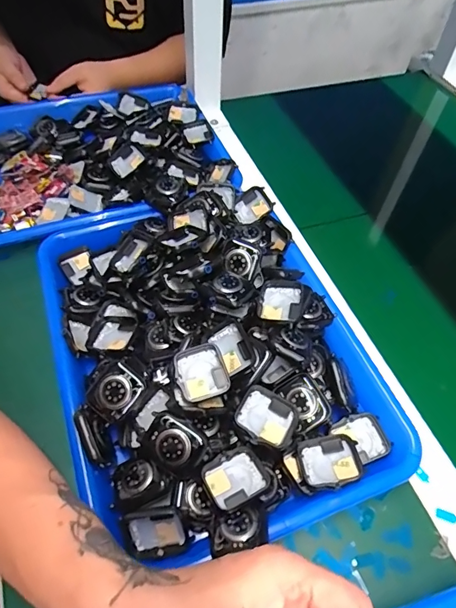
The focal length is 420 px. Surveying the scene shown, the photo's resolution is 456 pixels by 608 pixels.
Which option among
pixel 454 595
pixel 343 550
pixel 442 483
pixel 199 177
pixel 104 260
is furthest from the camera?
pixel 199 177

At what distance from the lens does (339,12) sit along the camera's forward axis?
1199mm

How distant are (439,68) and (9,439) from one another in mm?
808

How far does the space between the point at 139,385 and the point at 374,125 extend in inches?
26.34

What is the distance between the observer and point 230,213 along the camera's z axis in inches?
17.84

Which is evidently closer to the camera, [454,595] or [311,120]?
[454,595]

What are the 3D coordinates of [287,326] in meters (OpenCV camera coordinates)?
(0.049, 0.019, 0.345)

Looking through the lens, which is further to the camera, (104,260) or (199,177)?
(199,177)

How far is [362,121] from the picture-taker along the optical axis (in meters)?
0.750

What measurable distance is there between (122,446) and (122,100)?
467 millimetres

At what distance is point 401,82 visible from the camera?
2.409 ft

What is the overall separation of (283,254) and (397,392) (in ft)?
0.559

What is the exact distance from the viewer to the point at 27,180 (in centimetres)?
49.3

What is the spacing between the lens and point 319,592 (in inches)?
7.98

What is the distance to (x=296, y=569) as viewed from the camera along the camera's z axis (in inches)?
8.10

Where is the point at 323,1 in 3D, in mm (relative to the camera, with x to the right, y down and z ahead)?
(259, -818, 1143)

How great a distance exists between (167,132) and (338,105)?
1.121ft

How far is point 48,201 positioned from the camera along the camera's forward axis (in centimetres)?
46.9

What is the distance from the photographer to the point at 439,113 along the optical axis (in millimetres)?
763

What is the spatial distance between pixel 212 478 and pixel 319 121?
2.063 ft

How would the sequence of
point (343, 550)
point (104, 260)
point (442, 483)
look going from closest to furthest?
point (343, 550) < point (442, 483) < point (104, 260)

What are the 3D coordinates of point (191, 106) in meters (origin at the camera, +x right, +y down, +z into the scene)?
(-0.048, -0.260, 0.556)

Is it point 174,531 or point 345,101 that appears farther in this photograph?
point 345,101
